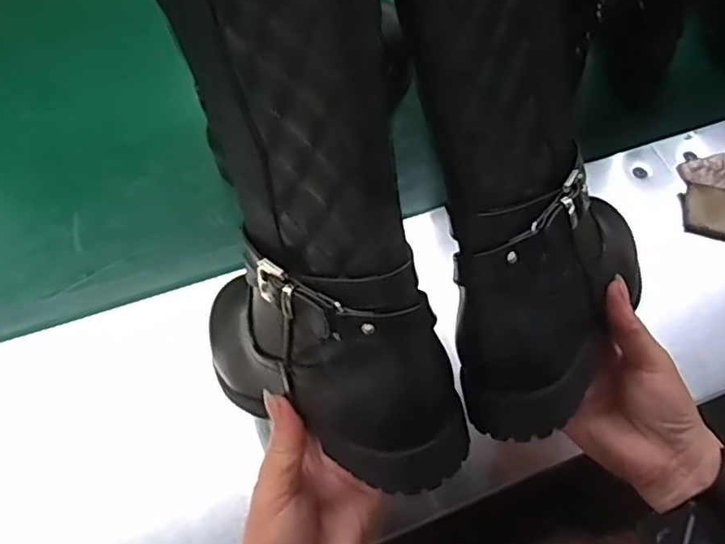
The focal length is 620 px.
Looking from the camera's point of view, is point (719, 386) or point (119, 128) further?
point (119, 128)

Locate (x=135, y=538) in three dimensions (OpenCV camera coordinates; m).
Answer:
(-0.149, 0.177, 0.453)

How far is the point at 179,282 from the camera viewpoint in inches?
22.79

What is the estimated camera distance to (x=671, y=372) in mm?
356

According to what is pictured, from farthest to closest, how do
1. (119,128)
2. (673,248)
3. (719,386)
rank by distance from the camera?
(119,128) > (673,248) > (719,386)

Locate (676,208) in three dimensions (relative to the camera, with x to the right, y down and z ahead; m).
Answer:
(0.307, -0.064, 0.566)

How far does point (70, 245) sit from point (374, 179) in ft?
1.43

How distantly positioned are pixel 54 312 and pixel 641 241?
52.7 cm

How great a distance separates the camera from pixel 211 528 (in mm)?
452

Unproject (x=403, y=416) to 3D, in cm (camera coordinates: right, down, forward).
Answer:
(2.1, 6.6, 29.4)

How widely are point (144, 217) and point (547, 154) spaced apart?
42.7 centimetres

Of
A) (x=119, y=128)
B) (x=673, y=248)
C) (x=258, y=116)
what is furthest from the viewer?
(x=119, y=128)

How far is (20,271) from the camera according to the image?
592 millimetres

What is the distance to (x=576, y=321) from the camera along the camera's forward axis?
0.32 meters

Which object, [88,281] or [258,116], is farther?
[88,281]

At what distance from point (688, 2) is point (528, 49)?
1.384 ft

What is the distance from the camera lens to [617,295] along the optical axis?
0.34 meters

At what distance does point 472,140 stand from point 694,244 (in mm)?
380

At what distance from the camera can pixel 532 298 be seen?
0.966 ft

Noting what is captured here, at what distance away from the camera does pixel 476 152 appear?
0.27 m

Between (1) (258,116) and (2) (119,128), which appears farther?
(2) (119,128)

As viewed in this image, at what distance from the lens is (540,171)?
0.970ft

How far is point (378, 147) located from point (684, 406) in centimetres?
25.3
